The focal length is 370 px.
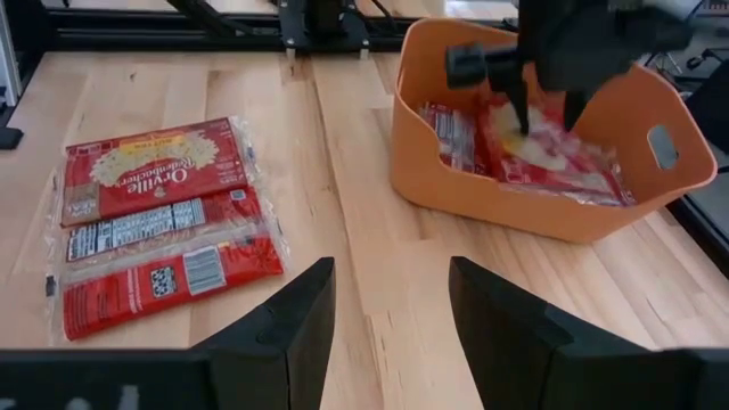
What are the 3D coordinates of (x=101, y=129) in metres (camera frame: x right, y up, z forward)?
(-0.284, 0.086, 0.399)

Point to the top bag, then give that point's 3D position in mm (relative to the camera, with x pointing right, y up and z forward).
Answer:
[545,145], at (179, 61, 357)

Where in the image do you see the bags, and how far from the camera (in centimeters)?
[160, 222], 32.4 centimeters

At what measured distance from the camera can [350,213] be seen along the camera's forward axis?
37.5cm

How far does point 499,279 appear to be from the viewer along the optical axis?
0.09m

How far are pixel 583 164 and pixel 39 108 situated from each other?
0.58 m

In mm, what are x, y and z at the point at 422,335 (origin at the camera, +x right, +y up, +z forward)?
(51, -107, 309)

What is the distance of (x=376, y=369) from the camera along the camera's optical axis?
287mm

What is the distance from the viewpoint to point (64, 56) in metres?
0.47

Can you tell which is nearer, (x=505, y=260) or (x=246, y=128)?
(x=505, y=260)

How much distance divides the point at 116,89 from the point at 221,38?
153 mm

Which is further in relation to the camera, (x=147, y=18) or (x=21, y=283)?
(x=147, y=18)

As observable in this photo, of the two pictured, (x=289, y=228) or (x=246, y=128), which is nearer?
(x=289, y=228)

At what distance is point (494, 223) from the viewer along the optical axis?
1.282 feet

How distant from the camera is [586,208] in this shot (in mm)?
326

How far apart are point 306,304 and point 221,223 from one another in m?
0.28

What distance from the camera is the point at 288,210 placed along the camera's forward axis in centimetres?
36.7

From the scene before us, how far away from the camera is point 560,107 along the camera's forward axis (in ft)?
1.23

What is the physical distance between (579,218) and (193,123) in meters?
0.41
